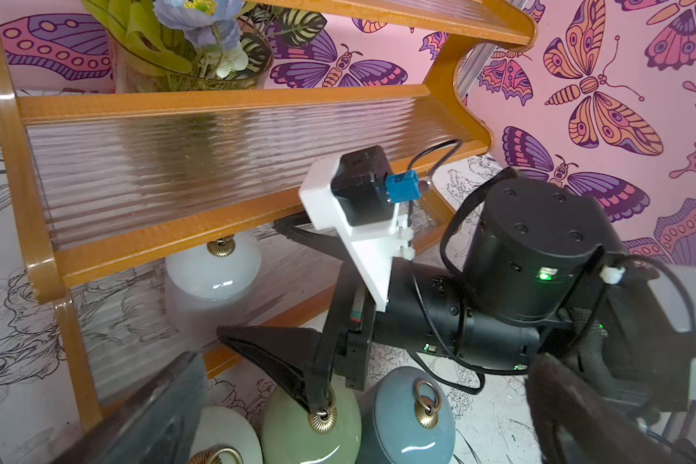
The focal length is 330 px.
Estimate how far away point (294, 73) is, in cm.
66.4
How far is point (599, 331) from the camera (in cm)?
19.2
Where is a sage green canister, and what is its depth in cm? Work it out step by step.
Position in the image: (309, 437)
Edge pixels: (260, 435), (362, 435)
Apparent size = 362 − 260 = 102 px
Actual size ≈ 7.3 cm
Distance = focal length × actual size / apparent size = 330 × 7.3 / 102 = 23.6 cm
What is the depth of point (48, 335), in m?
0.275
